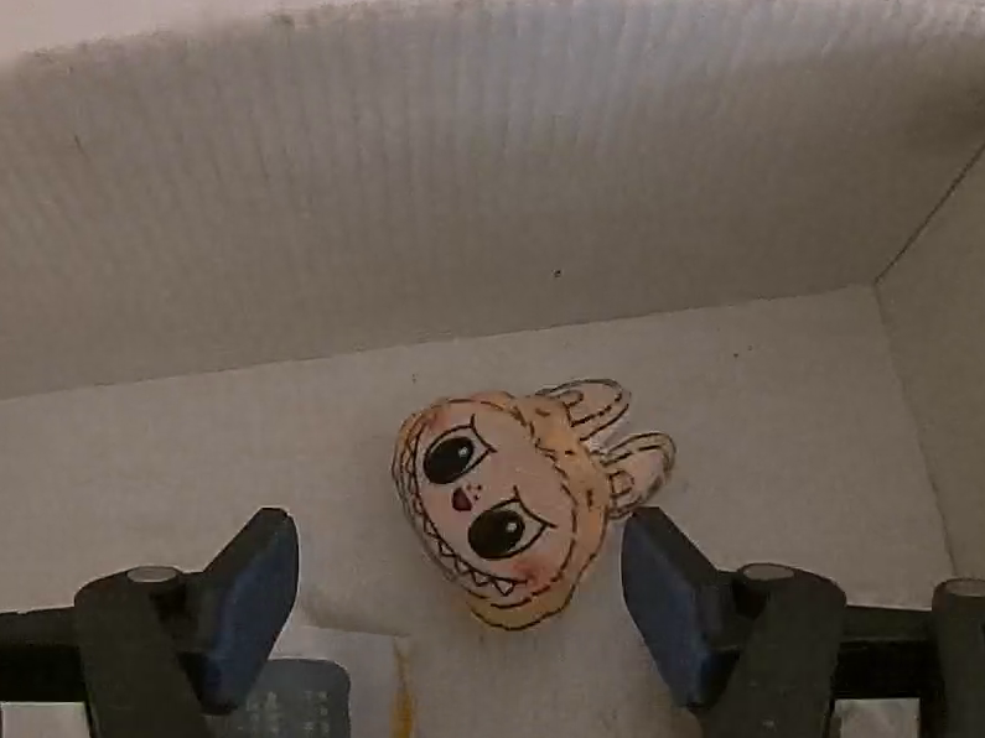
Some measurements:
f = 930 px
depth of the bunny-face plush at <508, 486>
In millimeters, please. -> 181 mm
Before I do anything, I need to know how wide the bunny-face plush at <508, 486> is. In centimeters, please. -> 5 cm
